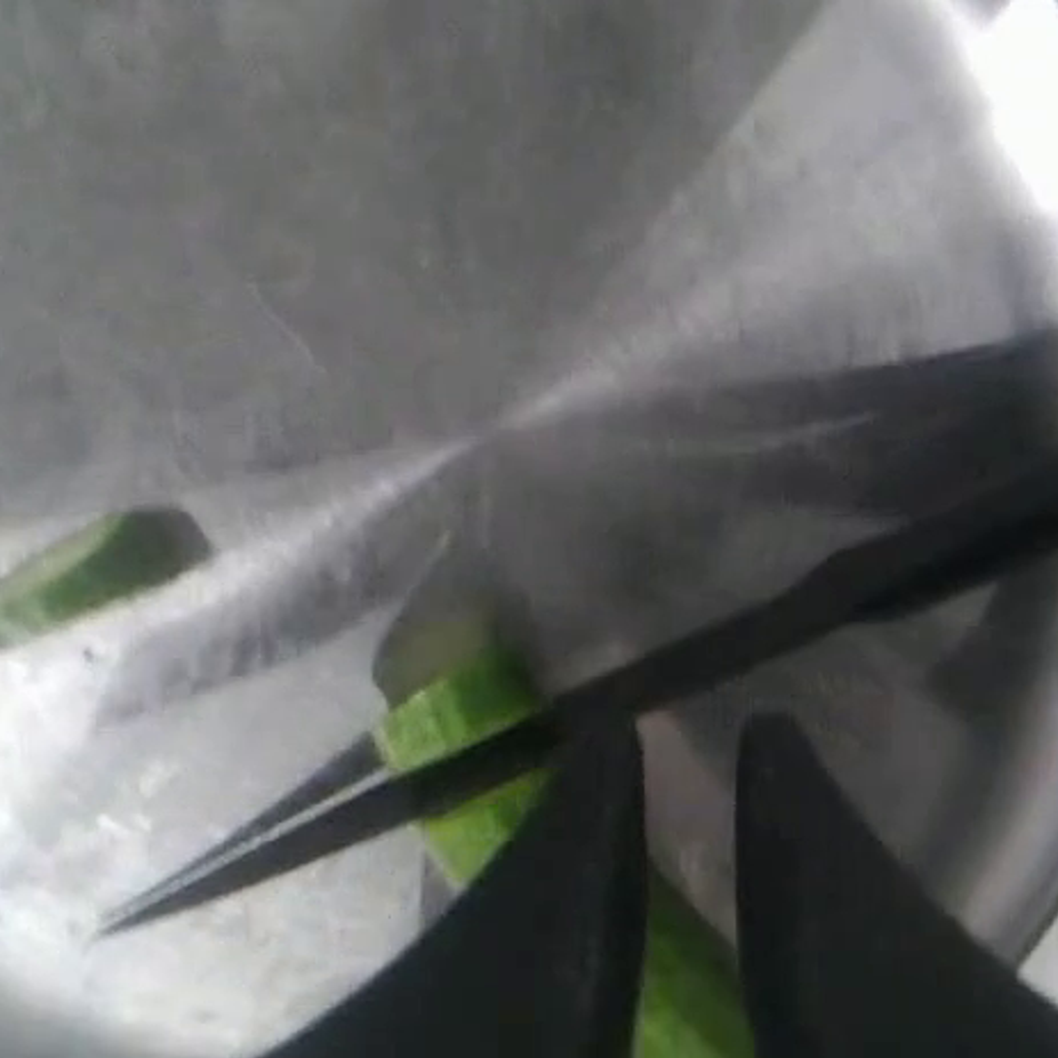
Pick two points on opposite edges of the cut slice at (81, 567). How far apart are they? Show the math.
Actual size ≈ 1.1 cm
Opposite edges: (68, 535), (99, 609)
Size in the image = √((99 - 68)² + (609 - 535)²) = 80 px
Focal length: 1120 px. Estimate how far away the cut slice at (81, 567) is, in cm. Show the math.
Depth = focal length · actual size / size in the image = 1120 · 1.1 / 80 = 15.4 cm
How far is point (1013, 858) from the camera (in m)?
0.207
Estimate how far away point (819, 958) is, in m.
0.074
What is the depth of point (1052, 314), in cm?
21.5
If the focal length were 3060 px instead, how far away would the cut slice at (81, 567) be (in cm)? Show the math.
Depth = focal length · actual size / size in the image = 3060 · 1.1 / 80 = 42.1 cm
